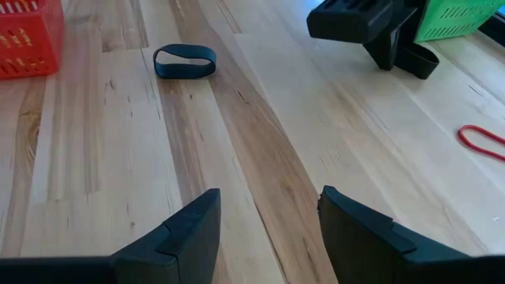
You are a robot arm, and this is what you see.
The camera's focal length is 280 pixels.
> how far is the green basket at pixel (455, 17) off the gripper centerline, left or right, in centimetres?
21.5 centimetres to the right.
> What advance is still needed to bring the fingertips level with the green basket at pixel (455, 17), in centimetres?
Roughly 23.2 centimetres.
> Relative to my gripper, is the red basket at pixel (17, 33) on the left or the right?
Left.
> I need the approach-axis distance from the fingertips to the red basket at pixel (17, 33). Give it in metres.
Roughly 0.117 metres.
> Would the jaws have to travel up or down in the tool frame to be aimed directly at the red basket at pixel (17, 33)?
Up.
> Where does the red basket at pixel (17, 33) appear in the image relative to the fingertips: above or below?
Above.
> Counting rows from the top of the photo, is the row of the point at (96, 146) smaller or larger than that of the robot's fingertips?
Smaller.
